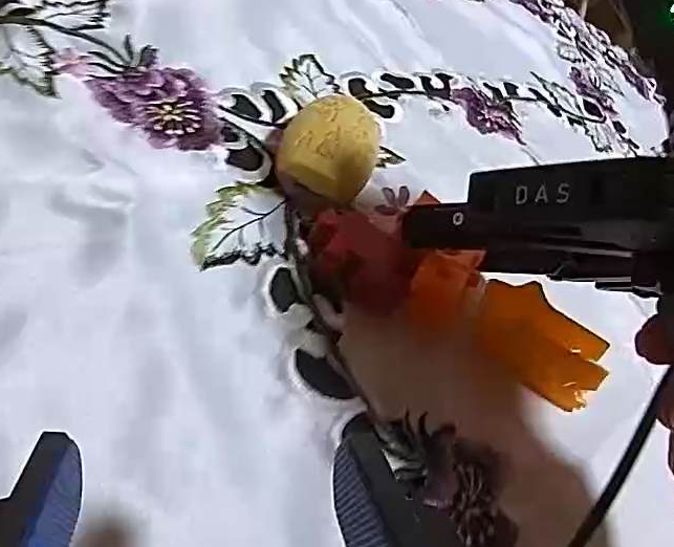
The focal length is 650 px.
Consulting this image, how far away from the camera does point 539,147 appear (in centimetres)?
42.8

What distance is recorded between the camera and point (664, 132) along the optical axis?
0.61m

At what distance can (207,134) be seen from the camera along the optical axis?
277 mm

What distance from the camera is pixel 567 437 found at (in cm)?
26.4

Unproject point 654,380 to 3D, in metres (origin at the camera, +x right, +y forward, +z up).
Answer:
(0.178, 0.322, -0.057)

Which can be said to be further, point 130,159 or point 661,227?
point 130,159

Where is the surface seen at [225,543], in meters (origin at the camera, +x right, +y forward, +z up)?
(-0.029, 0.170, -0.077)

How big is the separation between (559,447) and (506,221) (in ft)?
0.37

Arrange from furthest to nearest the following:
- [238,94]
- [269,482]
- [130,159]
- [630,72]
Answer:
[630,72]
[238,94]
[130,159]
[269,482]

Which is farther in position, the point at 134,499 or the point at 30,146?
the point at 30,146

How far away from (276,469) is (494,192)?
111 millimetres

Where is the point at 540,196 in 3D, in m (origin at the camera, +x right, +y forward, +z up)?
(0.063, 0.190, 0.023)

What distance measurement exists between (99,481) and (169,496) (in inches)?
0.81

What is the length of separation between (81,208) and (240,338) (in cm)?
7.5

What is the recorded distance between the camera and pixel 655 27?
0.18m

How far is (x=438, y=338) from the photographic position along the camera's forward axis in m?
0.27

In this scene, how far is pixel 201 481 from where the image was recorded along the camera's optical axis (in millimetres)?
179

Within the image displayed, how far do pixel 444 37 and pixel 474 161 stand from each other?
14.9 centimetres

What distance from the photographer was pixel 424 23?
0.47 metres

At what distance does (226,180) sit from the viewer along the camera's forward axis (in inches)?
10.35

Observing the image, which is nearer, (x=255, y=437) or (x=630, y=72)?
(x=255, y=437)

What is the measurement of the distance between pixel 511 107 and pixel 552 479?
0.29 meters

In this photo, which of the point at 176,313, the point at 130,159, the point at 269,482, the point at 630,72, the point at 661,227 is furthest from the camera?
the point at 630,72
